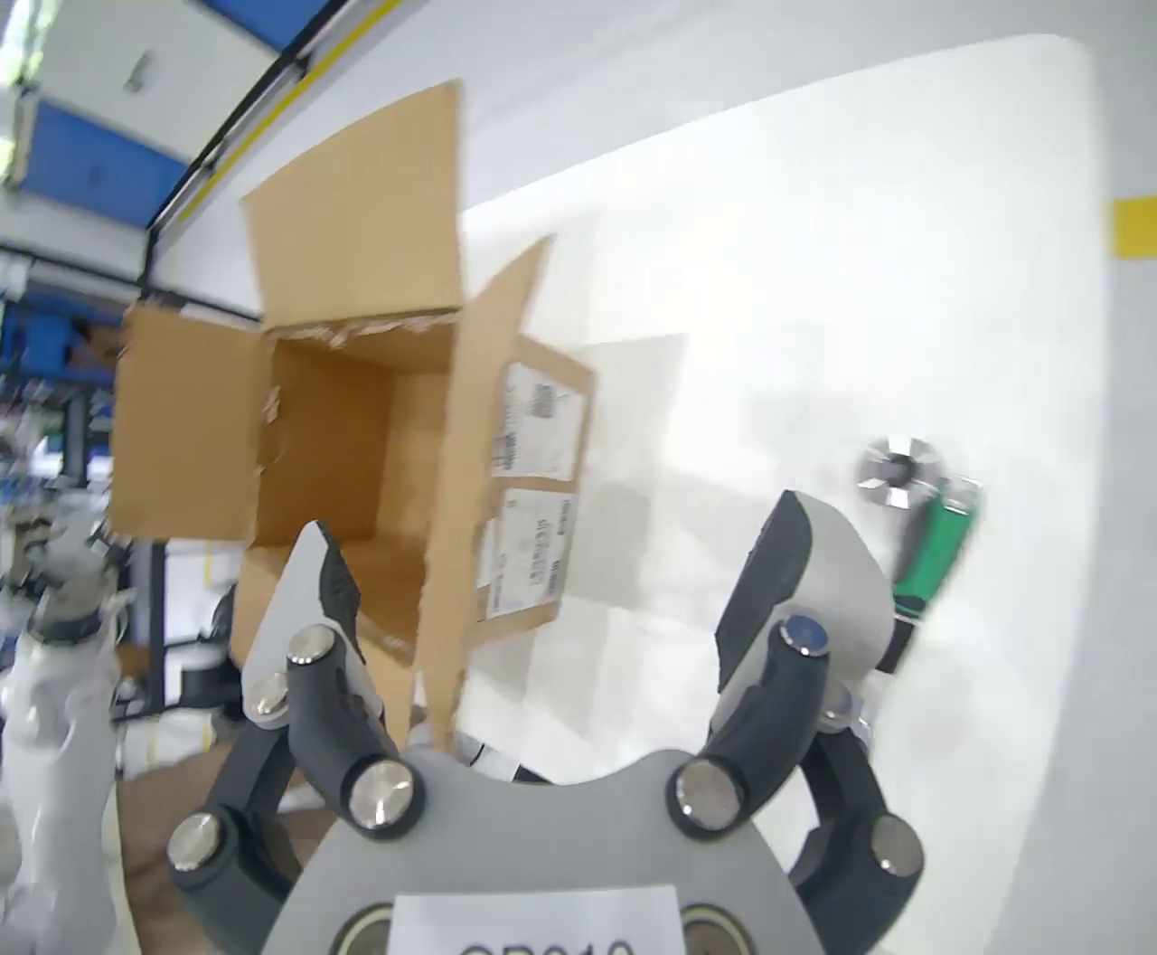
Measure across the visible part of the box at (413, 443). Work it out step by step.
Real size ≈ 42.4 cm
Edge pixels: (258, 279), (558, 596)
Size in pixels = √((558 - 258)² + (596 - 279)²) = 436 px
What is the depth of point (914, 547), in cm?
25.7
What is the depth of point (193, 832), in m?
0.063
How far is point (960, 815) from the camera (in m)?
0.241
